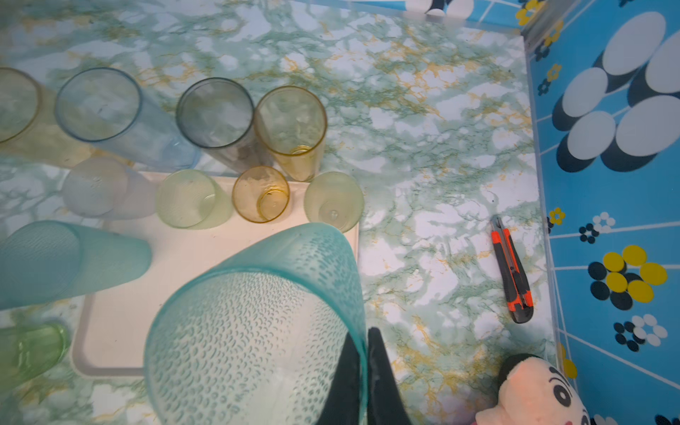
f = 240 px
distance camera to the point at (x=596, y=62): 16.6 inches
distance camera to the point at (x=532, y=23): 20.6 inches
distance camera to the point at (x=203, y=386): 3.8 inches
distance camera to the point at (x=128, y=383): 12.9 inches
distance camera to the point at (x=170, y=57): 16.6 inches
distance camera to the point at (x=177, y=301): 3.6 inches
